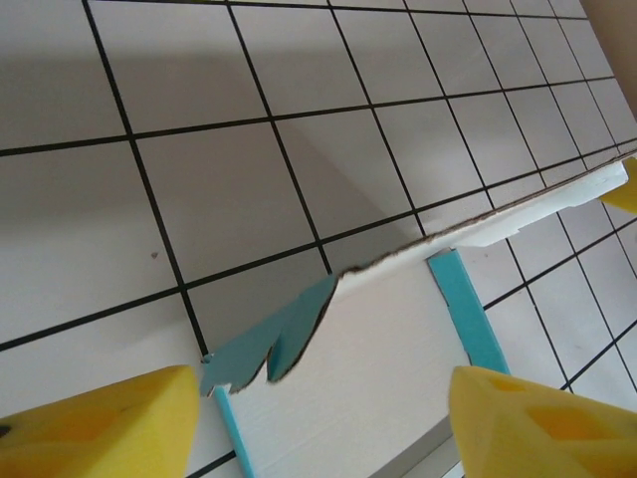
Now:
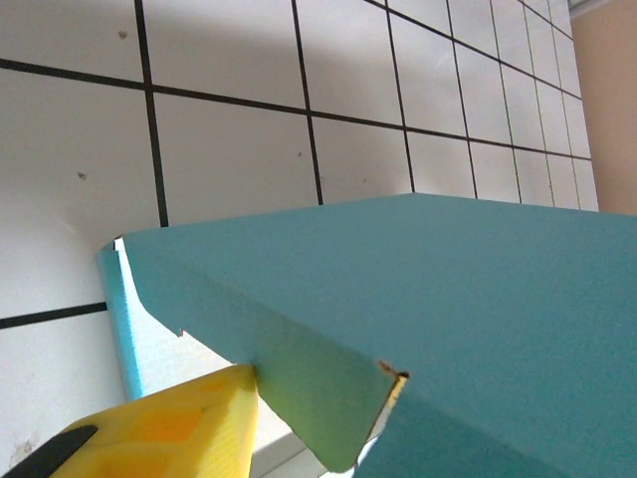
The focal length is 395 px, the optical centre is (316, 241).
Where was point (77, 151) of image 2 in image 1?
[142, 364]
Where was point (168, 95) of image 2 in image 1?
[199, 286]
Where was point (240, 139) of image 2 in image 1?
[264, 296]
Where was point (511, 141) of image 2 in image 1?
[535, 166]
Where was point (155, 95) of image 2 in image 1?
[189, 291]
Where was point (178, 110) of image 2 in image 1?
[209, 295]
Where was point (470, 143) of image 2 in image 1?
[489, 191]
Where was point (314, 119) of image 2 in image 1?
[324, 246]
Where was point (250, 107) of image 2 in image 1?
[266, 263]
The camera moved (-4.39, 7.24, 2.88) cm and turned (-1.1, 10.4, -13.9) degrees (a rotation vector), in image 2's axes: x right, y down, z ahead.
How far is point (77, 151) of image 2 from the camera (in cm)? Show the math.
Match in image 1: (142, 364)
Lens distortion: small
Corrected for the turn = (142, 364) rotated by (1.1, -10.4, 13.9) degrees = (22, 310)
Parallax in y = 310 - 151 = 159 px
Pixels from centre = 310 - 241 = 69 px
Depth = (focal length * move down - pixels from centre * move ahead) / parallax = (395 * 7.24 - 69 * 2.88) / 159 = (2859.8 - 198.72) / 159 = 2661.08 / 159 = 16.7 cm
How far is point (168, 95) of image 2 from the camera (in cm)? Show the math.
Match in image 1: (199, 286)
Lens distortion: small
Corrected for the turn = (199, 286) rotated by (1.1, -10.4, 13.9) degrees = (109, 241)
Parallax in y = 241 - 95 = 146 px
Pixels from centre = 241 - 241 = 0 px
Depth = (focal length * move down - pixels from centre * move ahead) / parallax = (395 * 7.24 - 0 * 2.88) / 146 = (2859.8 - 0) / 146 = 2859.8 / 146 = 19.6 cm
